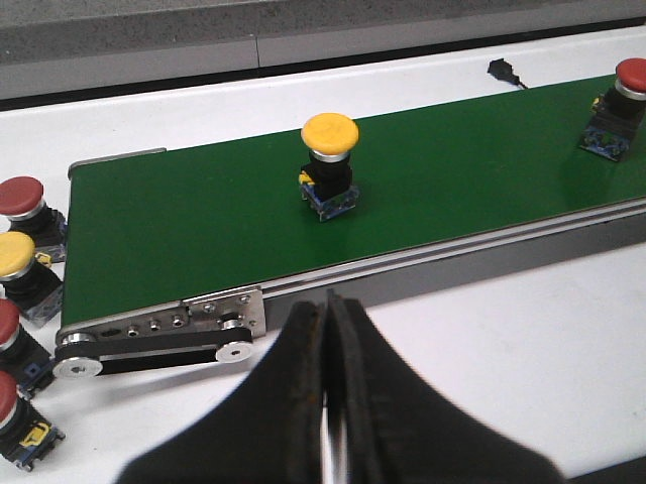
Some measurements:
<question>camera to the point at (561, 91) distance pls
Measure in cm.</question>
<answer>I'd say 47.4 cm.</answer>
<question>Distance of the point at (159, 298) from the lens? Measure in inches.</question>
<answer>About 13.0 in.</answer>
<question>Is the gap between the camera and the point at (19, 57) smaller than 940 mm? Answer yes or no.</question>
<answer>Yes</answer>
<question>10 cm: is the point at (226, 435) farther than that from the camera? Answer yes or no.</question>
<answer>No</answer>
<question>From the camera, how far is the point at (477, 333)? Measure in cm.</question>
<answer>39.2 cm, roughly.</answer>
